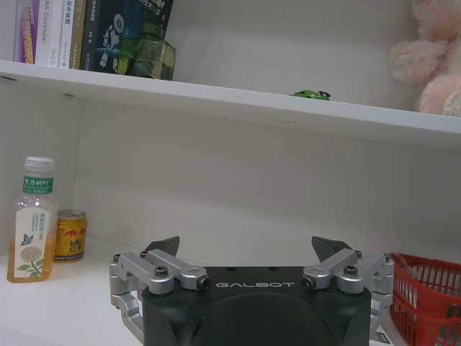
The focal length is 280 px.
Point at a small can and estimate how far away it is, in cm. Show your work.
Location: (69, 235)
Opposite edges: (69, 260), (73, 209)
Size in pixels = sqrt((73 - 69)^2 + (260 - 209)^2) = 51 px
Real size: about 9.8 cm
Distance = focal length * real size / size in pixels = 280 * 9.8 / 51 = 53.8 cm
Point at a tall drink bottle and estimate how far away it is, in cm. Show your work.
Location: (31, 220)
Opposite edges: (28, 281), (42, 157)
Size in pixels = sqrt((42 - 28)^2 + (281 - 157)^2) = 125 px
Real size: about 20.4 cm
Distance = focal length * real size / size in pixels = 280 * 20.4 / 125 = 45.7 cm
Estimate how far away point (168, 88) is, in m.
0.377
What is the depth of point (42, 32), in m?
0.470
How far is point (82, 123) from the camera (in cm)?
66.9
